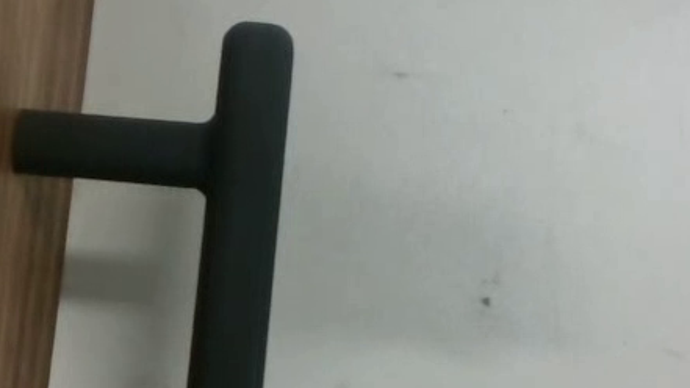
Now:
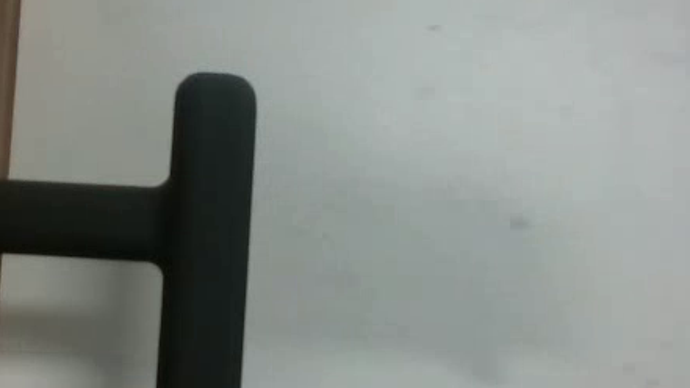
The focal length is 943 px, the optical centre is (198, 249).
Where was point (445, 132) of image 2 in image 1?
out of view
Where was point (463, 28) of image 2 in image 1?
out of view
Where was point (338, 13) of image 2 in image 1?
out of view
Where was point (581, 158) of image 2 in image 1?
out of view
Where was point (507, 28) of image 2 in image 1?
out of view
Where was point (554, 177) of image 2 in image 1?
out of view
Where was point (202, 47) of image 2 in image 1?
out of view
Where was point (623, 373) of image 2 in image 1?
out of view
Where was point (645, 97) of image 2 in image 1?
out of view
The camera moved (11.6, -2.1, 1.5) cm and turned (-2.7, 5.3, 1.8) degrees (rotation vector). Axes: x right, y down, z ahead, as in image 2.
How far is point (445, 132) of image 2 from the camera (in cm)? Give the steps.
In image 1: out of view, so can't triangulate
Depth by eye ≈ 24.4 cm
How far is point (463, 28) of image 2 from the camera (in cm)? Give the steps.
In image 1: out of view, so can't triangulate
Depth by eye ≈ 24.6 cm
